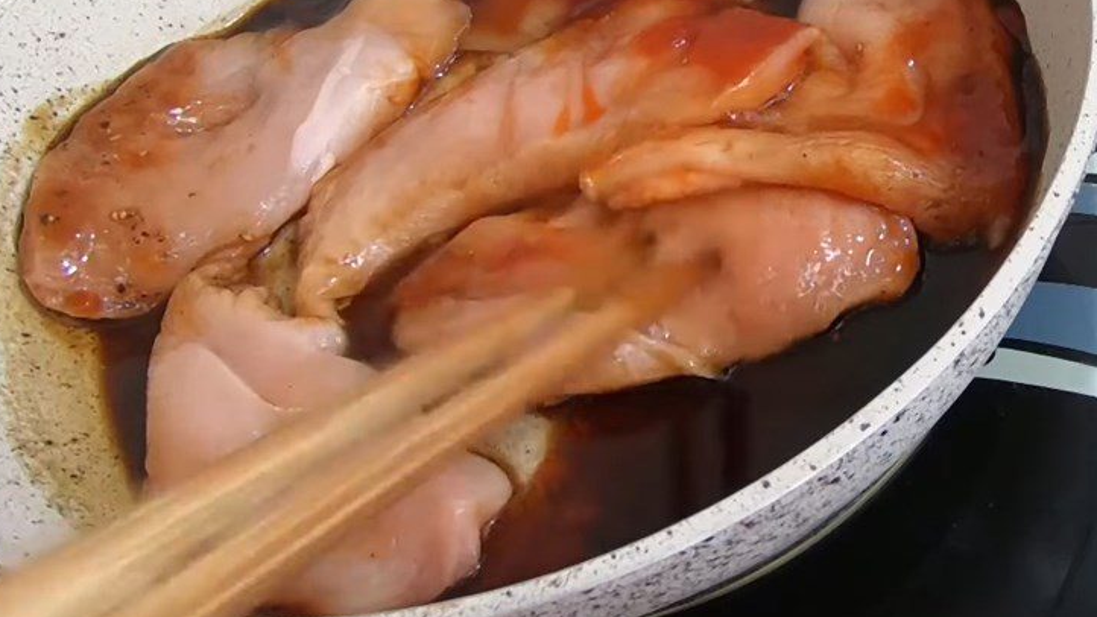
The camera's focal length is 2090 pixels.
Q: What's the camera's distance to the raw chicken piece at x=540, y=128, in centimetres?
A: Looks like 44.7 cm.
